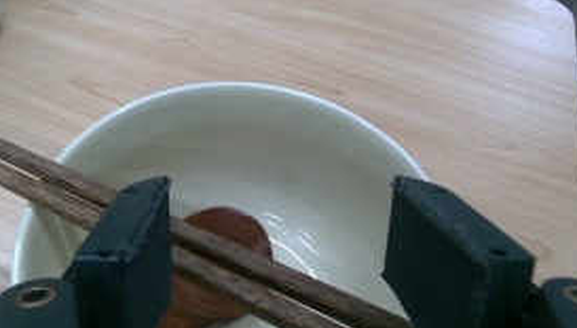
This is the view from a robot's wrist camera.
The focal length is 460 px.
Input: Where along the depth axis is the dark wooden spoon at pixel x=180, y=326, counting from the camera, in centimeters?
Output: approx. 11.3 cm
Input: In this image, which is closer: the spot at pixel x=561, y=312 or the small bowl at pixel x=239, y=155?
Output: the spot at pixel x=561, y=312
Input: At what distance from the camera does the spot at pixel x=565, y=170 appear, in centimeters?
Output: approx. 26.0 cm
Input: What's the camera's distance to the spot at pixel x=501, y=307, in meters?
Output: approx. 0.072 m
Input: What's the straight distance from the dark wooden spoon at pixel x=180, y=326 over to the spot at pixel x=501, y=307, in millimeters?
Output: approx. 75 mm
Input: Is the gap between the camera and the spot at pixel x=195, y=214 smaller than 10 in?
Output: yep
